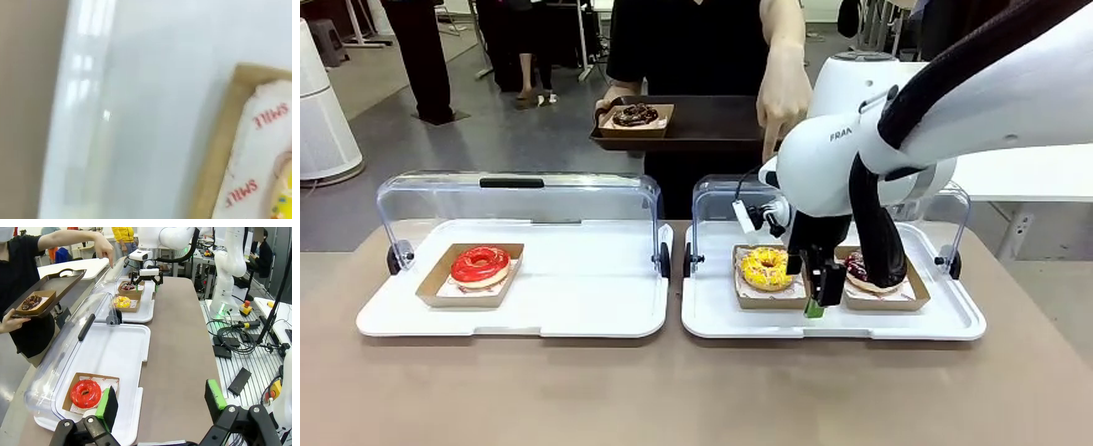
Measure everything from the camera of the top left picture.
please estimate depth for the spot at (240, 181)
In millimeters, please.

203mm.

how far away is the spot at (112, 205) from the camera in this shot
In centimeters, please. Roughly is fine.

20cm.

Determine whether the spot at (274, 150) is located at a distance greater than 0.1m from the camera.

Yes.

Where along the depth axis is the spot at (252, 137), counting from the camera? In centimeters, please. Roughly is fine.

20cm.

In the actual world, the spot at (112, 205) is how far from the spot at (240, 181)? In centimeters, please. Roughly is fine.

7cm.

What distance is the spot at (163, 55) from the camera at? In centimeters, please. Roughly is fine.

19cm.

